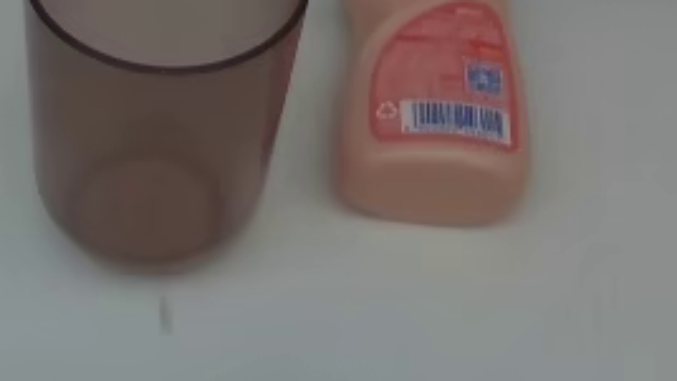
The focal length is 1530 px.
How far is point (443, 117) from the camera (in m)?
0.421
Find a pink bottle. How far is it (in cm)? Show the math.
Pixel: (433, 142)
Opposite edges: (348, 69), (517, 76)
Apparent size = √((517 − 348)² + (76 − 69)²) = 169 px
True size ≈ 4.8 cm
Depth = focal length × true size ÷ apparent size = 1530 × 4.8 ÷ 169 = 43.5 cm
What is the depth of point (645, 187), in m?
0.449
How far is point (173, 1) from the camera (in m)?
0.374
